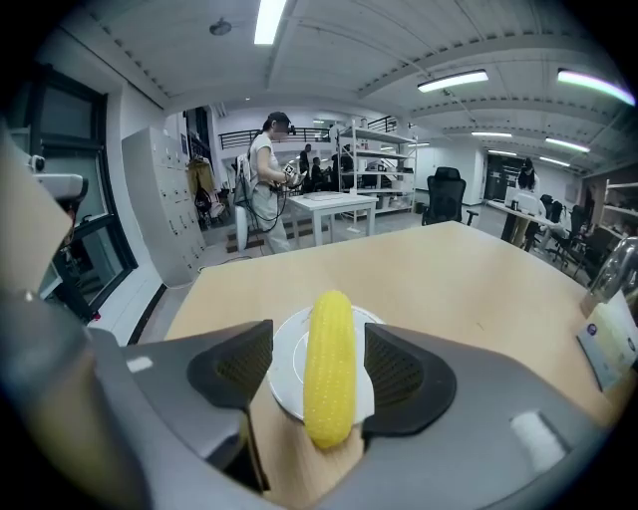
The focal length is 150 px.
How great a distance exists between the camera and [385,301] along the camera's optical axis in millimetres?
233

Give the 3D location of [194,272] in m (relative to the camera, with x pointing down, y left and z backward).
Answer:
(0.313, 1.627, -1.605)

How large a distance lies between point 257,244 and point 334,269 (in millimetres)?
2231

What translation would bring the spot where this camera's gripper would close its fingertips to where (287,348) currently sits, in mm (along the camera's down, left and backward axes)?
(67, 32, -52)

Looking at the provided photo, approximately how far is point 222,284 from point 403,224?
3238mm

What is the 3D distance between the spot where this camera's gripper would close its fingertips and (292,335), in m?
0.09

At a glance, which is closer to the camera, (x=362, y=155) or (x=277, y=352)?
(x=277, y=352)

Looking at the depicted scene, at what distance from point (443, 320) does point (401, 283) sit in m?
0.10

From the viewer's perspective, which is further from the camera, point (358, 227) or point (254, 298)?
point (358, 227)

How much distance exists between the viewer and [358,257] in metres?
0.36

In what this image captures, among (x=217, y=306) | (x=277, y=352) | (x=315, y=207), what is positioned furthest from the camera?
(x=315, y=207)

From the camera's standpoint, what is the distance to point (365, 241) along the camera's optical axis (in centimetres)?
43.4

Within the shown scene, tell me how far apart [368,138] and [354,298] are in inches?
149.69

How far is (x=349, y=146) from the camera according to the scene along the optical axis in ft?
8.99

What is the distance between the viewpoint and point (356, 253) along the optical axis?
37.8 centimetres

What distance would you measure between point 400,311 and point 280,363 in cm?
18.6

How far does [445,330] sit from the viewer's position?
0.16m

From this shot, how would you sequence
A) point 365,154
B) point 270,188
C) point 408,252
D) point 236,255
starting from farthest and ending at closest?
point 365,154 → point 236,255 → point 270,188 → point 408,252

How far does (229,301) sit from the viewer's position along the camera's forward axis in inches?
9.96

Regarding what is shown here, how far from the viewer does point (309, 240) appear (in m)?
2.36

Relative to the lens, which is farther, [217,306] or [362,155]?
[362,155]

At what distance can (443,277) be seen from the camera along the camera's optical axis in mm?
260

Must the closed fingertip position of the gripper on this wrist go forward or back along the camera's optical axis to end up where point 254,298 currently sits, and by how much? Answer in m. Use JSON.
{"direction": "forward", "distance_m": 0.155}

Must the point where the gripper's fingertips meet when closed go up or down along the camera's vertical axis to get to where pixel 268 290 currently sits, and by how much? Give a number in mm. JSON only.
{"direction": "down", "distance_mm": 29}

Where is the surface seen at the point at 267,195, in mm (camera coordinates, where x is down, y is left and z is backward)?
(-426, 423, -1137)

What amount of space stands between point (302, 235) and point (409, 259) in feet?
7.47

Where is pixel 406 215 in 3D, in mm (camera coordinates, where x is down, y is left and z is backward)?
(-813, -2131, -3374)
